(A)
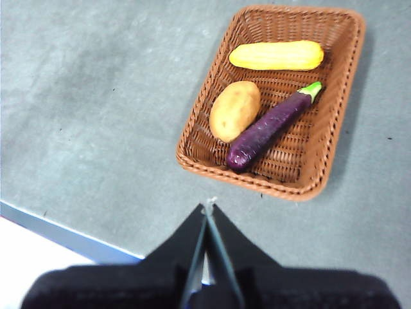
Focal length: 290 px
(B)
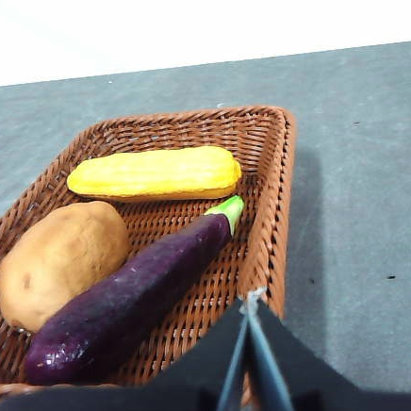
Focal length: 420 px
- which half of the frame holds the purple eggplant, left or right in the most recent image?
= left
